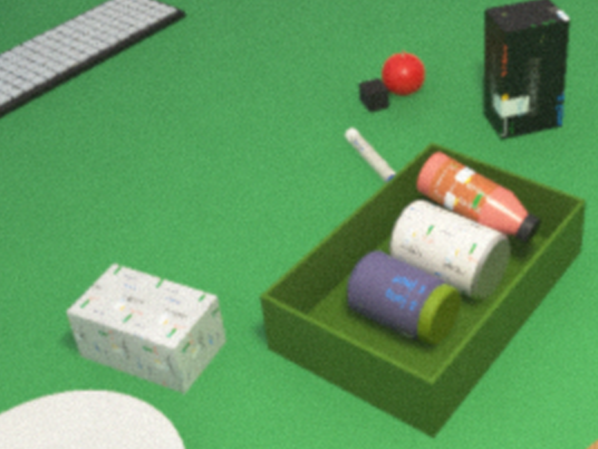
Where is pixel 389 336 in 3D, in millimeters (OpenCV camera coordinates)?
(93, 113, 1009)

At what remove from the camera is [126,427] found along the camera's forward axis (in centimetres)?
95.0

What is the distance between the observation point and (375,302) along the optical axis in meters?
0.982

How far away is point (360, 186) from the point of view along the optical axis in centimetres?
120.5

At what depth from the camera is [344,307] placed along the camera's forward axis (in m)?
1.047

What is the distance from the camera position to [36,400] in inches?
38.56

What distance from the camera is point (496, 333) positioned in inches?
37.31

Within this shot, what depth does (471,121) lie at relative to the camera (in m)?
1.287

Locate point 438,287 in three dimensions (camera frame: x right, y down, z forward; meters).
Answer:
(0.137, 0.062, 0.965)

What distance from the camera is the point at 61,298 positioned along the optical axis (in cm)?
111.0

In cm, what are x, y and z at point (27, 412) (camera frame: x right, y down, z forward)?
(-24.7, 17.1, 97.3)

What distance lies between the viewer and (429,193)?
1.063 meters
